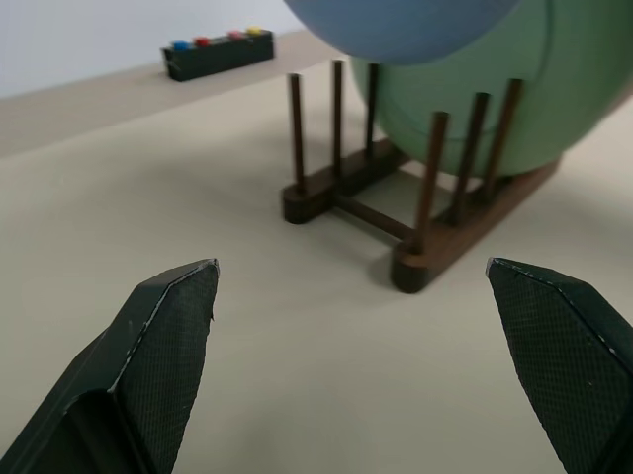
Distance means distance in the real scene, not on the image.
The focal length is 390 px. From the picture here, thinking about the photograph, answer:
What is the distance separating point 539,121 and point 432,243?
0.309ft

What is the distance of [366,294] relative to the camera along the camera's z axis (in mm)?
215

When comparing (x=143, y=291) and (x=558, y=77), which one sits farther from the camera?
(x=558, y=77)

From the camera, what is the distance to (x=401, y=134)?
0.294 metres

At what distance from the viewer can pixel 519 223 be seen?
269 millimetres

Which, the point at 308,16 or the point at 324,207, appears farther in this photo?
the point at 324,207

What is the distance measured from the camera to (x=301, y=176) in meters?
0.266

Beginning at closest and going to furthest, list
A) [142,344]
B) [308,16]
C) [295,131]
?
[142,344], [308,16], [295,131]

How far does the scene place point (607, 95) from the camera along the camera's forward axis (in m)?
0.208

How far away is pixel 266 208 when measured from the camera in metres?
0.281

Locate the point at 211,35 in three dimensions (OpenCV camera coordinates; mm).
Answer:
(-180, -345, 654)

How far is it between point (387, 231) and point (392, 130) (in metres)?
0.090

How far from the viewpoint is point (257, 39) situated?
23.16 inches

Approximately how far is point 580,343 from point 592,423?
1.3 cm

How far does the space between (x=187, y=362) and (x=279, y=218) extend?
19.7cm

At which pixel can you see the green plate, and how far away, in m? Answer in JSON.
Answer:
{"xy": [553, 97], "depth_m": 0.214}

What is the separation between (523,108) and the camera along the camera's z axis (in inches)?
8.78

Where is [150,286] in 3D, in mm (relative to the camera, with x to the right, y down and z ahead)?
(-32, 9, 75)
